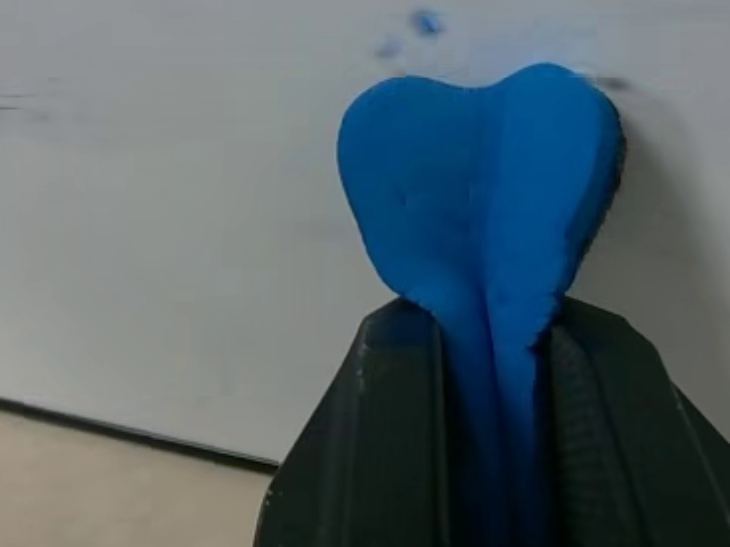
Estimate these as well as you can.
Q1. Please tell me the depth of the spot at pixel 120,12 as seen from the camera. Report lengths in mm.
A1. 113

Q2. How far is the eraser at 482,189 from the spot at pixel 609,146 in mm?
A2. 16

Q3. Which is at a greater distance from the camera, the spot at pixel 551,456 or the spot at pixel 12,132?
A3. spot at pixel 12,132

Q4. From this vantage point, how far off is the eraser at 482,189 in mm?
A4. 93

Q5. What's the depth of the spot at pixel 406,76 in this frame in mm?
A5. 106

Q6. How far is the spot at pixel 120,12 from the spot at pixel 551,456 in mm?
A6. 85

Q7. how far the spot at pixel 424,56 from the spot at pixel 685,92
Report lengths in mm.
A7. 34

